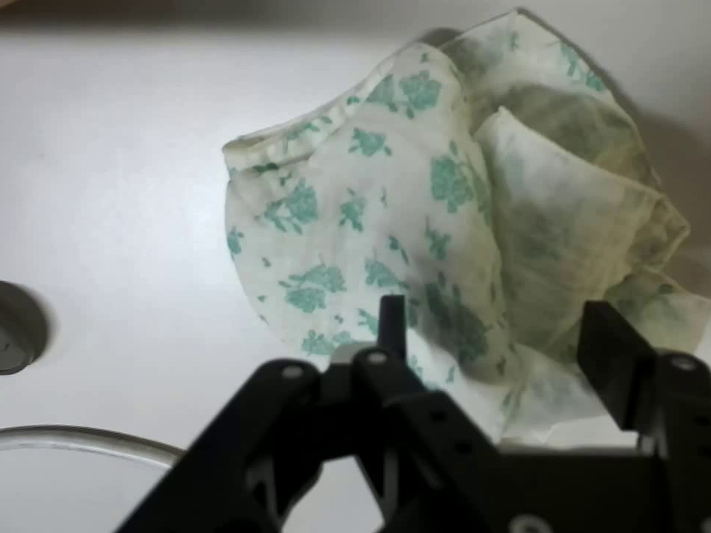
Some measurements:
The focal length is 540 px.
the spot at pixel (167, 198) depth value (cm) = 23.1
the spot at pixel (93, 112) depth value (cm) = 22.3
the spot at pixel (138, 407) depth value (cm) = 26.8
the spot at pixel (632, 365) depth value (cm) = 12.7
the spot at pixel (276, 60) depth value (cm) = 20.7
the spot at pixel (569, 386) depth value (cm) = 17.7
